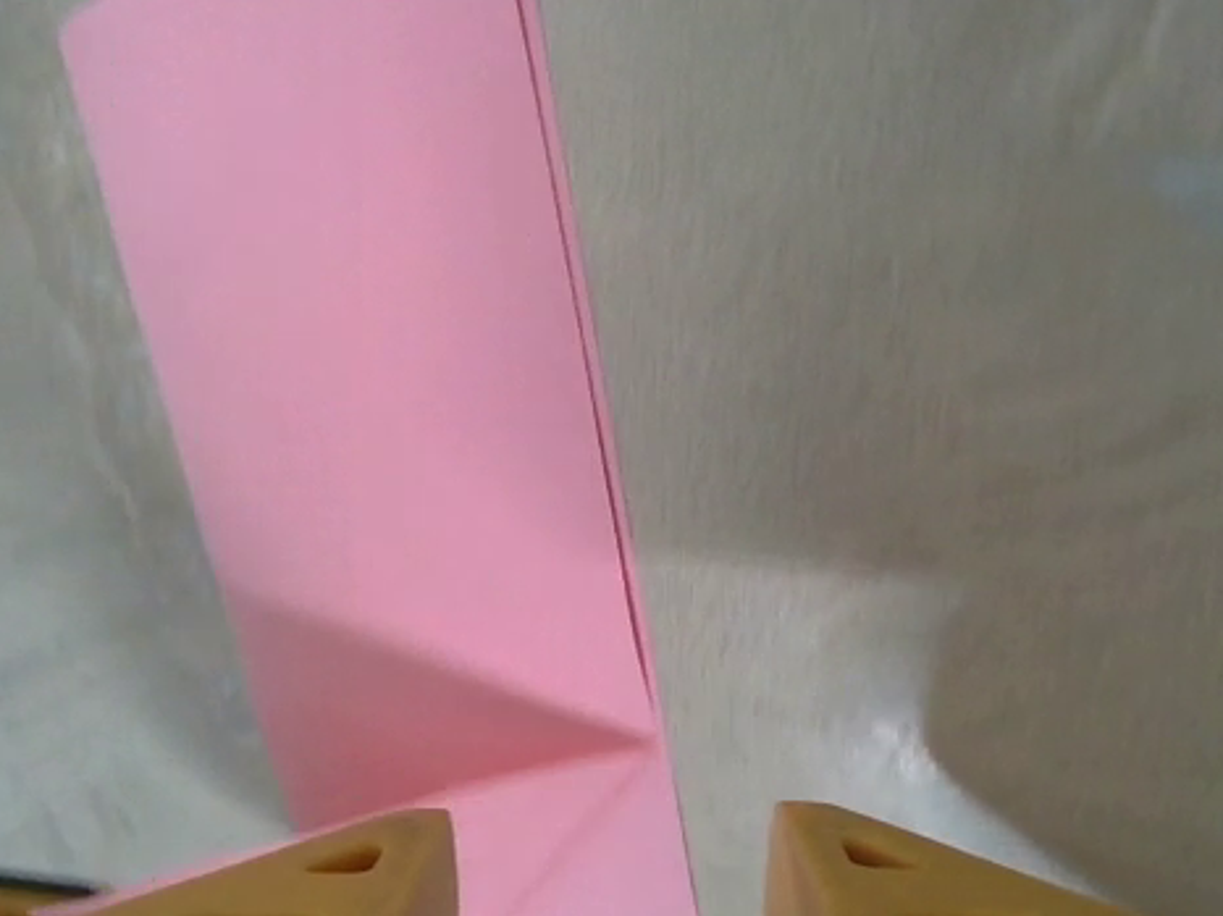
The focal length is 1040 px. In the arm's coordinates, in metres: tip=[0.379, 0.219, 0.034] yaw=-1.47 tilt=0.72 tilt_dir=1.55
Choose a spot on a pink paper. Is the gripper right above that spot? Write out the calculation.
Pink paper: at (313, 90)
Spot straight below the gripper: (767, 730)
Gap right in the image ≈ -0.069 m
Gap up in the image ≈ 0.063 m
Image right, in the arm's axes = (cos(yaw), sin(yaw)) = (cos(-1.47), sin(-1.47)) = (0.101, -0.995)
Image up, in the arm's axes = (-sin(yaw), cos(yaw)) = (0.995, 0.101)
Move = gap right × image right + gap up × image up = -0.069 × (0.101, -0.995) + 0.063 × (0.995, 0.101) = (0.056, 0.075) m
Target = tip + move = (0.379, 0.219) + (0.056, 0.075) = (0.435, 0.294) m
Distance to move = √(0.056² + 0.075²) = 0.094 m
Lined up (within 0.02 m)? 0.094 ≥ 0.02, so no
